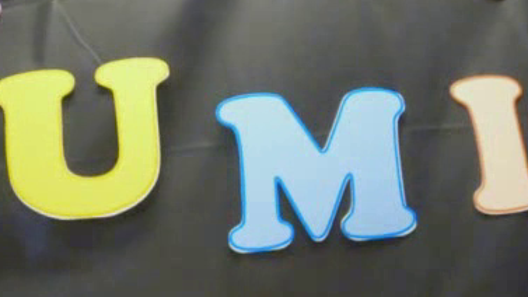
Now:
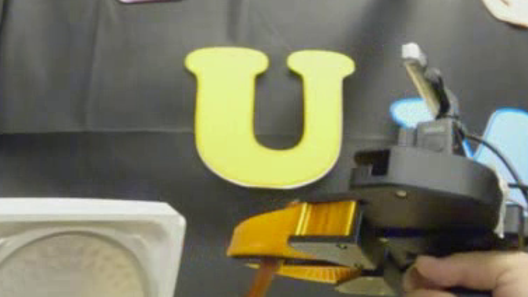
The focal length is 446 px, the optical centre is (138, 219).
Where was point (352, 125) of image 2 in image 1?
[175, 135]
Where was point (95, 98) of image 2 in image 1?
out of view
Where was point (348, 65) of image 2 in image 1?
[162, 69]
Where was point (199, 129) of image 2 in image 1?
[11, 165]
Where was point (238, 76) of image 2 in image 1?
[45, 101]
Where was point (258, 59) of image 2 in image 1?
[63, 79]
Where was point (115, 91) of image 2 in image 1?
out of view
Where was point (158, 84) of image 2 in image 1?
out of view
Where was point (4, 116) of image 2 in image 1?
out of view
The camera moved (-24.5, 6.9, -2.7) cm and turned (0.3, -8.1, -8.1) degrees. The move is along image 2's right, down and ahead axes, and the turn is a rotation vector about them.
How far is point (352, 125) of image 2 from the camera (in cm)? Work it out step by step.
In image 1: (175, 135)
Lens distortion: too large to triangulate
Depth ≈ 86.5 cm
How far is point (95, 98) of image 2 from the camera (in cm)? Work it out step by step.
In image 1: out of view, so can't triangulate
Depth ≈ 101.0 cm
